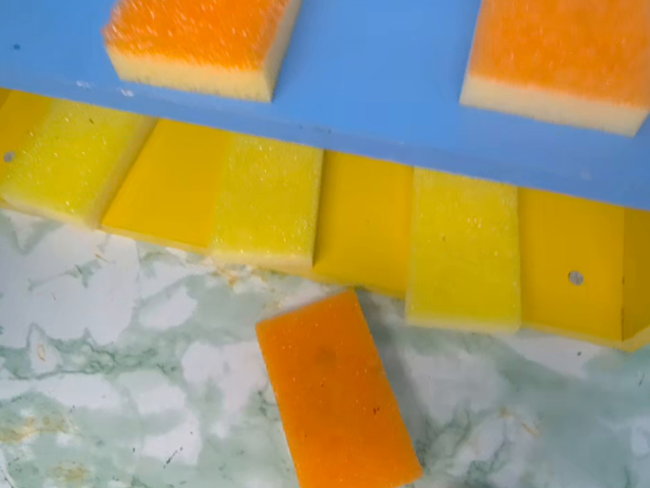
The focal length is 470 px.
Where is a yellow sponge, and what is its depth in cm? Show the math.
Position in the image: (464, 280)
Endpoints: (411, 247), (520, 253)
Span in the image = sqrt((520 - 411)**2 + (253 - 247)**2) = 109 px
Real span ~ 7.0 cm
Depth = focal length * real span / span in the image = 470 * 7.0 / 109 = 30.2 cm
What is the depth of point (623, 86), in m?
0.183
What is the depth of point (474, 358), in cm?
31.4
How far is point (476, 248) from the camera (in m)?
0.307
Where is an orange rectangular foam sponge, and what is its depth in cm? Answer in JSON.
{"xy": [566, 45], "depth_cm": 19.2}
